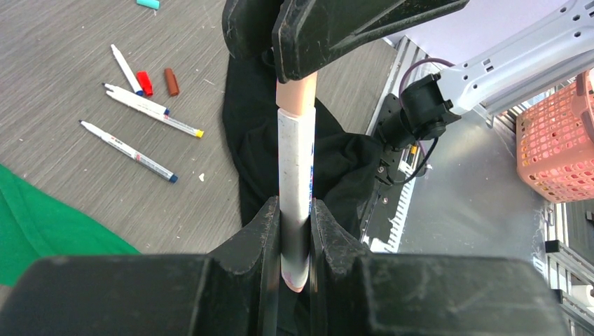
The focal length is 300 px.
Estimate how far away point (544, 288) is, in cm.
3.2
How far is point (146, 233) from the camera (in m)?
0.351
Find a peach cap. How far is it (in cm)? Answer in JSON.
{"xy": [296, 94], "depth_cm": 9.1}
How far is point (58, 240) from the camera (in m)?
0.298
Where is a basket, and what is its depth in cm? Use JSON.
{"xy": [561, 134], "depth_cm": 65.9}
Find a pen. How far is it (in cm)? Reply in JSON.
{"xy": [294, 154], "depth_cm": 10.2}
